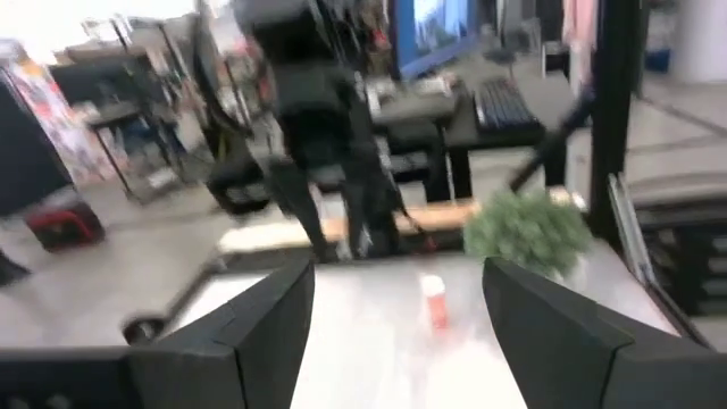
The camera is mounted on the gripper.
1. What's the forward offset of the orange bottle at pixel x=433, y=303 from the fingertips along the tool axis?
314mm
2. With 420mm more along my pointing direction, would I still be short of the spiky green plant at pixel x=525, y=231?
no
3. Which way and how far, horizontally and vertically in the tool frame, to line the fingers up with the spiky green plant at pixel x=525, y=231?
right: 178mm, down: 120mm
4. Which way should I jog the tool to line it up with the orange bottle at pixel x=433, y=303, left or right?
right
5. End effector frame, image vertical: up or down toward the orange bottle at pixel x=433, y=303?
down
